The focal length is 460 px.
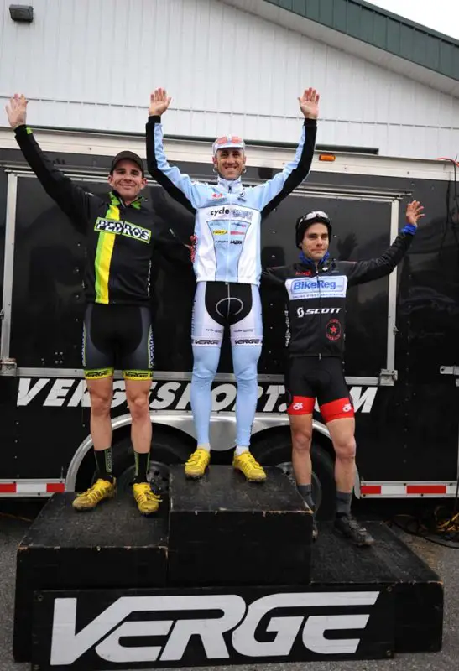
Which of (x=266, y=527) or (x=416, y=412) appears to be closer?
(x=266, y=527)

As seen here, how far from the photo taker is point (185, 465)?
288cm

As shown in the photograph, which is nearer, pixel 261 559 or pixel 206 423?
pixel 261 559

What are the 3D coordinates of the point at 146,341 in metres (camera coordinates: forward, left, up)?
(2.82, 0.50, -0.04)

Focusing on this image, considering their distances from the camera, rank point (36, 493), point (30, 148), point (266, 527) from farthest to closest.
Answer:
point (36, 493), point (30, 148), point (266, 527)

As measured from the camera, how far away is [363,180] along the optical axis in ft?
11.0

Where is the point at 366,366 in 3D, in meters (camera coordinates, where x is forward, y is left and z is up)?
(3.37, -0.99, -0.22)

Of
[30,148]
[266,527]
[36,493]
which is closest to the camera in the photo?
[266,527]

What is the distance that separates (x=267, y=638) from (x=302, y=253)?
2.22m

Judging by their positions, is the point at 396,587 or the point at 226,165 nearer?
the point at 396,587

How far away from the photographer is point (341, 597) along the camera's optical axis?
2.29 meters

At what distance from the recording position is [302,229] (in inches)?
120

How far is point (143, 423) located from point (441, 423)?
220 cm

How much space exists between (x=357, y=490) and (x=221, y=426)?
1.10m

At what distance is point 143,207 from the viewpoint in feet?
10.3

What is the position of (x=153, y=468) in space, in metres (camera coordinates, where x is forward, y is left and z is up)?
(3.29, 0.54, -0.94)

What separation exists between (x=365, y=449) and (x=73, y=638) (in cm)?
219

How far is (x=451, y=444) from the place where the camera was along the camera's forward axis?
11.4ft

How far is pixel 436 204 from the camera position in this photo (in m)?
3.44

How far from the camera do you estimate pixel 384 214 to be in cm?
339

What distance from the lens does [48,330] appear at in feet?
10.4

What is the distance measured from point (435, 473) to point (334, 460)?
76 cm

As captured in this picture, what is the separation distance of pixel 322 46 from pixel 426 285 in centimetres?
451
